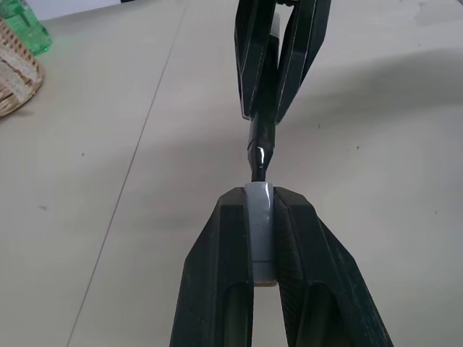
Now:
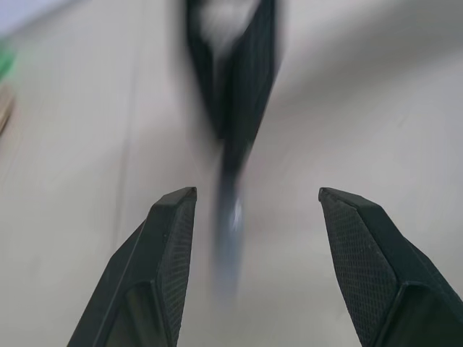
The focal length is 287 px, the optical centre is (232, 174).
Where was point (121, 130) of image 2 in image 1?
[134, 119]
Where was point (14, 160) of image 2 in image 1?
[27, 126]
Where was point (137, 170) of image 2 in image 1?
[142, 152]
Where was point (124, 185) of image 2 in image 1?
[129, 162]
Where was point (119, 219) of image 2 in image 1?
[119, 187]
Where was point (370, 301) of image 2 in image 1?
on the gripper
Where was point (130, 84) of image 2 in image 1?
[149, 86]
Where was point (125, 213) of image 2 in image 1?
[125, 183]
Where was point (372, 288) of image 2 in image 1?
on the gripper
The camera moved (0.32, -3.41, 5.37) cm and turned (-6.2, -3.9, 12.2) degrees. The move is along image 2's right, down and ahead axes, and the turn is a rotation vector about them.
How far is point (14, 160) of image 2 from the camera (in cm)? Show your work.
Same point in image 1: (27, 126)
Lens distortion: too large to triangulate
Depth by eye: about 36.0 cm
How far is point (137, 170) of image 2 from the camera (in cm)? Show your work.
Same point in image 1: (142, 152)
Lens distortion: small
Corrected for the turn = (142, 152) rotated by (6.2, 3.9, -12.2) degrees = (156, 139)
Parallax in y = 139 - 170 = -31 px
Pixels from centre = 139 - 174 = -35 px
Depth = (focal length * move down - pixels from centre * move ahead) / parallax = (287 * (-3.41) - (-35) * 5.37) / (-31) = (-978.67 - (-187.95)) / (-31) = -790.72 / (-31) = 25.5 cm
